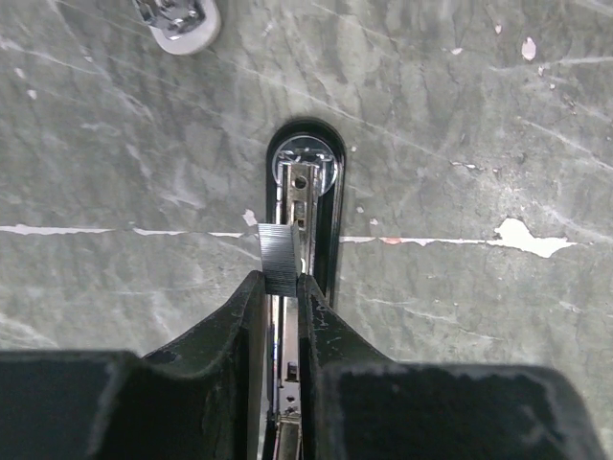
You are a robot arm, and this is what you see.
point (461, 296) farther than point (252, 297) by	92 mm.
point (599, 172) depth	182 mm.
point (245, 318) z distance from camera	99 mm.
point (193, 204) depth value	206 mm.
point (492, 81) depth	176 mm.
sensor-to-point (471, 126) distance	182 mm.
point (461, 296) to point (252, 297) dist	131 mm.
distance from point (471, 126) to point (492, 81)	20 mm.
